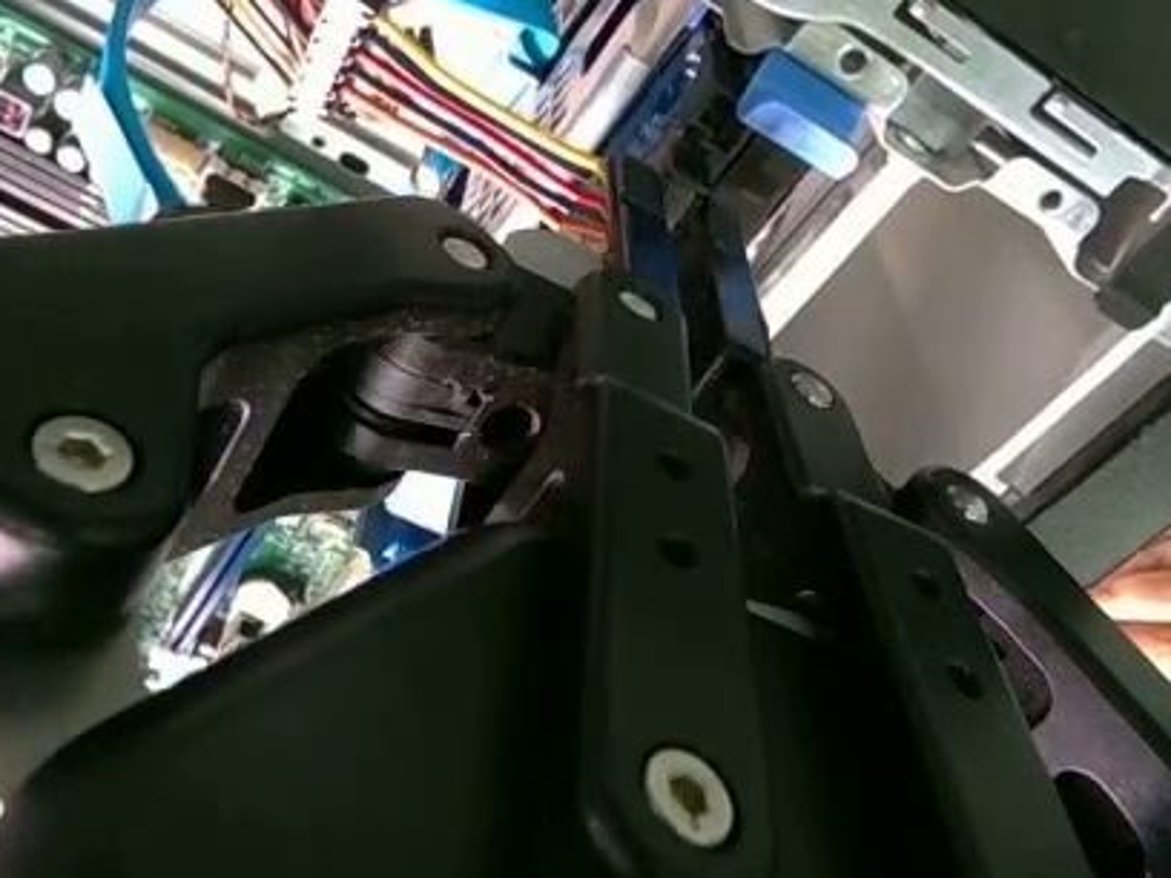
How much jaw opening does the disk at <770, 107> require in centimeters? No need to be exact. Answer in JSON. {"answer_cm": 1}
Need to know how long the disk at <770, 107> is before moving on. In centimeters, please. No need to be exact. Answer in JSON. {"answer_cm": 2}
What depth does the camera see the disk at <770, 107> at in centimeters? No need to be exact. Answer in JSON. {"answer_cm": 15}
